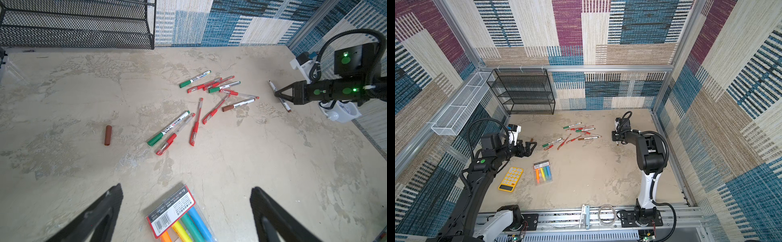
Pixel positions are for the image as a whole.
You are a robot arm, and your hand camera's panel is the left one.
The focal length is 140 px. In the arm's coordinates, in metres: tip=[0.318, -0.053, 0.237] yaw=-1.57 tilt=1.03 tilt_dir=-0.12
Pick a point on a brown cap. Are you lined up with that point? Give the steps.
Brown cap: pixel (108, 135)
Going straight down, the gripper lands at: (163, 203)
Gap right in the picture ≈ -0.133 m
Gap up in the picture ≈ 0.124 m
Picture right, in the arm's axes = (cos(yaw), sin(yaw)) = (cos(-1.57), sin(-1.57)) = (0.001, -1.000)
Picture up, in the arm's axes = (-sin(yaw), cos(yaw)) = (1.000, 0.001)
Move = gap right × picture right + gap up × picture up = -0.133 × (0.001, -1.000) + 0.124 × (1.000, 0.001) = (0.124, 0.133) m
Target = tip + move = (0.318, -0.053) + (0.124, 0.133) = (0.442, 0.080) m
Length of the move = √(0.124² + 0.133²) = 0.182 m
Lined up (within 0.02 m)? 0.182 ≥ 0.02, so no
